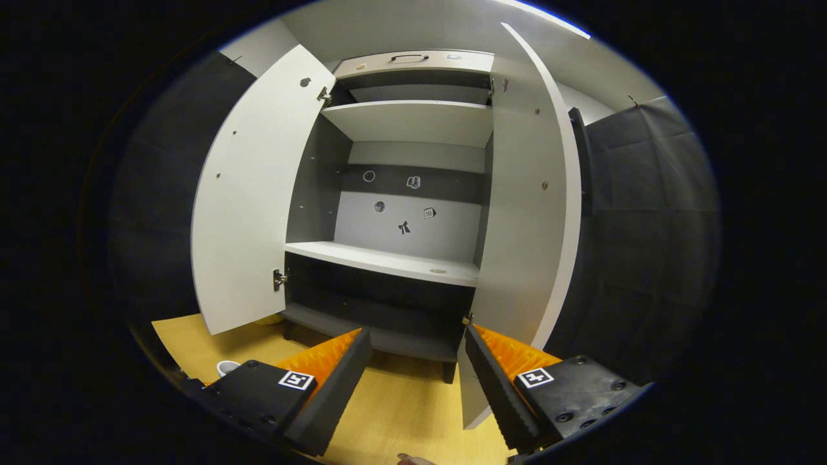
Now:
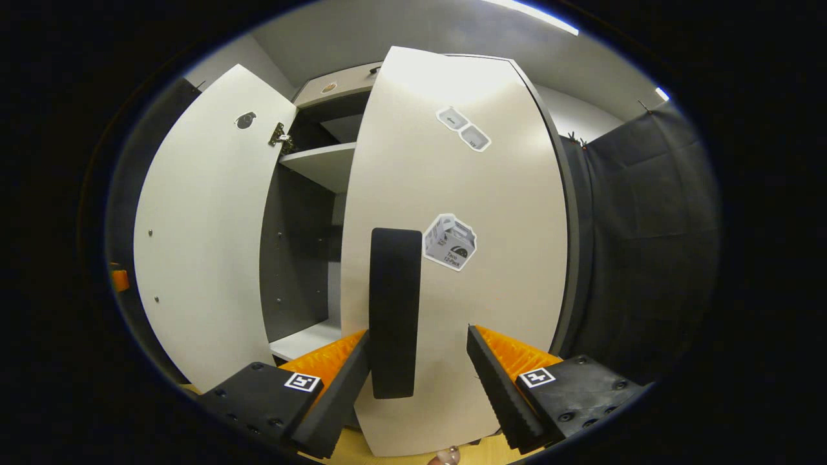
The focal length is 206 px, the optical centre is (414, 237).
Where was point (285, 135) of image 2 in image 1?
[328, 95]
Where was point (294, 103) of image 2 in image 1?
[334, 75]
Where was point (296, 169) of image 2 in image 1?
[330, 118]
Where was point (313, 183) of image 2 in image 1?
[339, 131]
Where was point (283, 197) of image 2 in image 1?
[319, 136]
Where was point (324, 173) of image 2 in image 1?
[349, 124]
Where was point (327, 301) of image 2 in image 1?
[335, 224]
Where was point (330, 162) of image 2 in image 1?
[357, 115]
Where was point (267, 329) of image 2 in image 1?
[287, 231]
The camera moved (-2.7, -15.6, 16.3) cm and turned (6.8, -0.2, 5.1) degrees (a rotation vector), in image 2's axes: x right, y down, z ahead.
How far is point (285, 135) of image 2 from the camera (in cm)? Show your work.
In image 1: (328, 95)
Lens distortion: too large to triangulate
Depth: about 31.5 cm
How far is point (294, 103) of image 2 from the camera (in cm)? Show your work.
In image 1: (334, 75)
Lens distortion: too large to triangulate
Depth: about 32.1 cm
